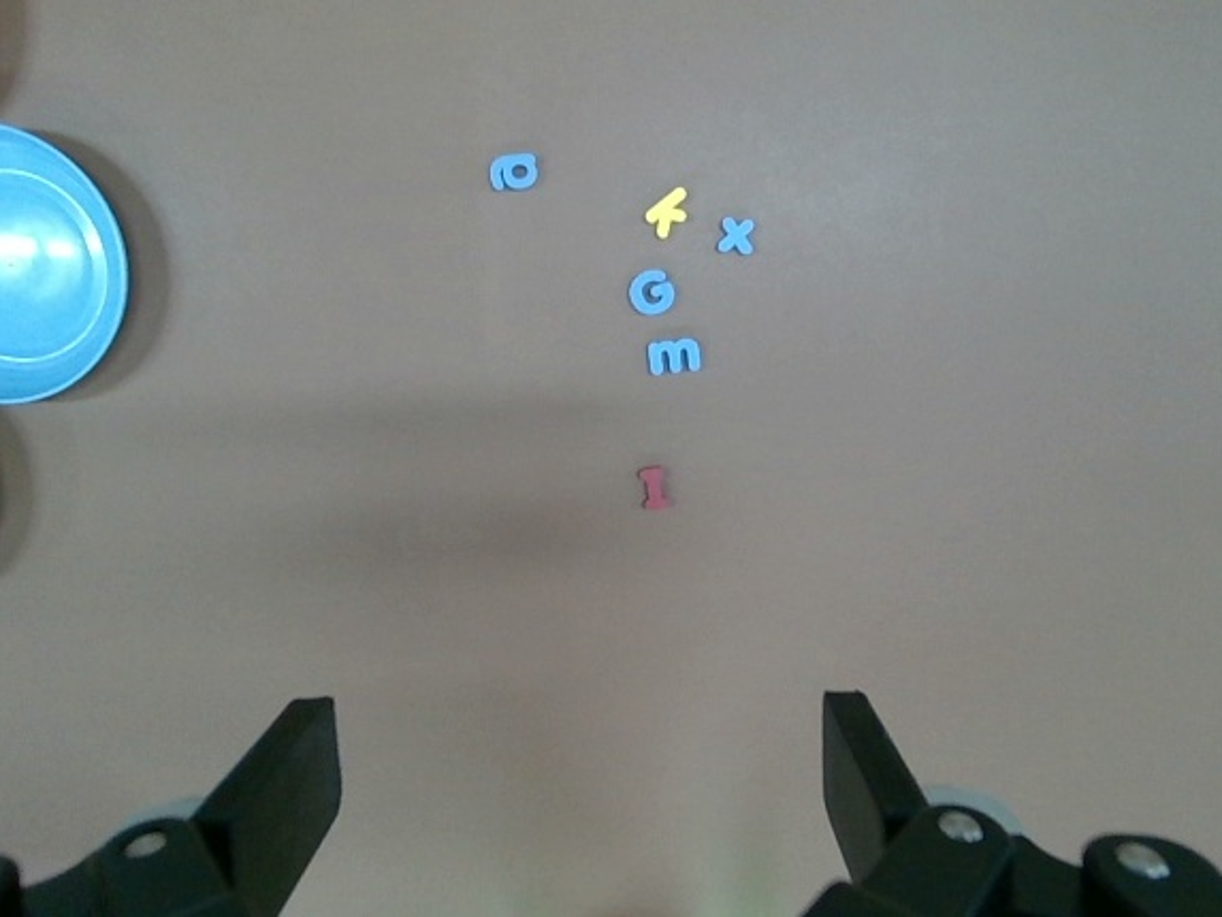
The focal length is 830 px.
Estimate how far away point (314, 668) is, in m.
0.653
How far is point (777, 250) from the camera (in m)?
0.593
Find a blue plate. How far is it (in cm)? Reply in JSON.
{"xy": [35, 239], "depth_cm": 59.8}
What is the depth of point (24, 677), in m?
0.660
